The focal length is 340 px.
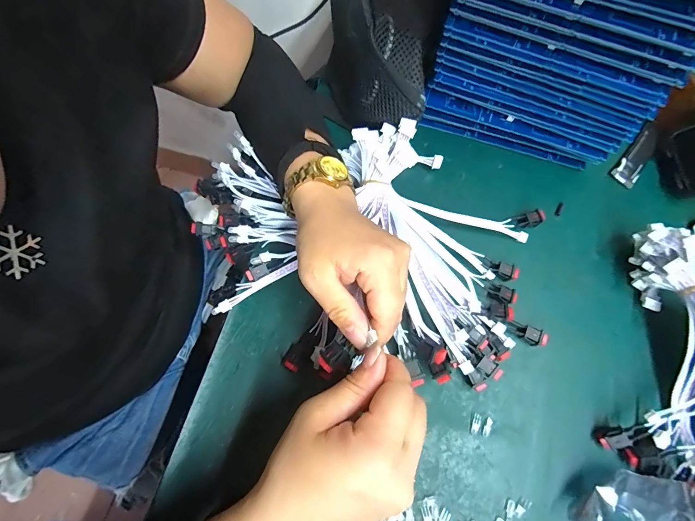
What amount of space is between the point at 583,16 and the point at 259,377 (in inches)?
14.57

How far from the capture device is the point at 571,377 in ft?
0.96

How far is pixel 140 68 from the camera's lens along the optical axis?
0.793 ft

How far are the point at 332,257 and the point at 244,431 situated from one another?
164mm

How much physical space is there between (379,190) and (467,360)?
16.1cm

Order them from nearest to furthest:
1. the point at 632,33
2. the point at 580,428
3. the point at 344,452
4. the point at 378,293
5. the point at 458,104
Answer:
the point at 344,452, the point at 378,293, the point at 632,33, the point at 580,428, the point at 458,104

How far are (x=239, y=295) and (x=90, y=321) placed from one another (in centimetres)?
11.0

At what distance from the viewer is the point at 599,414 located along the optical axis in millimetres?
287

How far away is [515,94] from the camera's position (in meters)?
0.32

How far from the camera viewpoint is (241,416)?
275 mm

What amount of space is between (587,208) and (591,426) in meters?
0.21

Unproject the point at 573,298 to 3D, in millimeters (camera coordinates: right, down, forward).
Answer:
(207, 35, 314)

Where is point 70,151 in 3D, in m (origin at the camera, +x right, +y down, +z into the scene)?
(-0.157, -0.062, 0.194)

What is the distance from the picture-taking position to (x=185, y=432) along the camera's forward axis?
26.5 cm

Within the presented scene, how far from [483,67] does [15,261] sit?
0.37 metres

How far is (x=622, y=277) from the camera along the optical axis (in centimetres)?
32.4

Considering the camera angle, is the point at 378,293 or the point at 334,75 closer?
the point at 378,293

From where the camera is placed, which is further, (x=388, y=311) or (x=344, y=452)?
(x=388, y=311)

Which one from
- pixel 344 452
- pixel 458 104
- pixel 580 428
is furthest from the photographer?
pixel 458 104

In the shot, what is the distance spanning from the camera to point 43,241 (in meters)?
0.20

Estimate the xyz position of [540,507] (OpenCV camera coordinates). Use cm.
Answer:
(14.7, 18.8, 26.1)

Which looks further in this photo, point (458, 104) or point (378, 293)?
point (458, 104)

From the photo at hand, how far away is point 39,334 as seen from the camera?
7.35 inches
